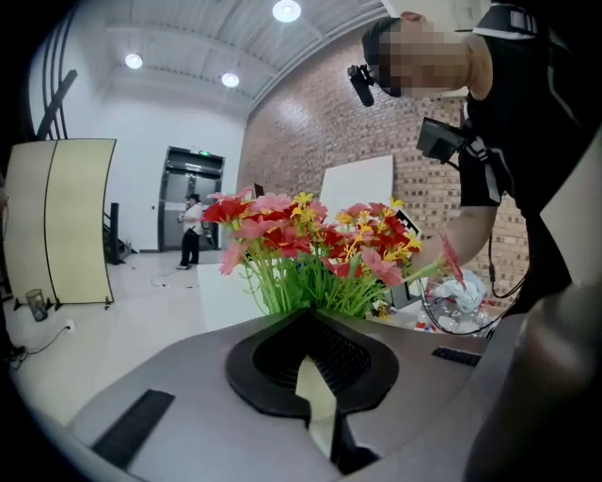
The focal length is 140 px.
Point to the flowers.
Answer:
(309, 249)

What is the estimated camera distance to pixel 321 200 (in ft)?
5.794

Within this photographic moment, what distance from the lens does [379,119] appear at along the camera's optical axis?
127.7cm

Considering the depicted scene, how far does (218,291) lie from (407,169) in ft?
5.641

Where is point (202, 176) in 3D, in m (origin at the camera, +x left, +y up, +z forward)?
(3.332, 2.122, 3.836)

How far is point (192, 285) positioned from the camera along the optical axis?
5.791 ft

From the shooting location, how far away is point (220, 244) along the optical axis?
4.426 meters

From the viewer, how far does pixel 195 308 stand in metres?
1.272

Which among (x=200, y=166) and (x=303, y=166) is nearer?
(x=303, y=166)

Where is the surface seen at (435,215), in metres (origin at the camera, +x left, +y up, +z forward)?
(-1.170, 0.239, 1.017)

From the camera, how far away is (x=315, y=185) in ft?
6.651

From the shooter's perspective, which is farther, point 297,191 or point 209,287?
point 297,191

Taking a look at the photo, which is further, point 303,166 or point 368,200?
point 303,166

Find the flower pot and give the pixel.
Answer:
[315,281]

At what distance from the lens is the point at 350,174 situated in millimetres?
1532

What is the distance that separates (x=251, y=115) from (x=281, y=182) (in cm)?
405.9

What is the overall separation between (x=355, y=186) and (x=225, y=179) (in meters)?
4.614

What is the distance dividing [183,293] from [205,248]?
3202 millimetres

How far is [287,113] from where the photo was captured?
2.527m
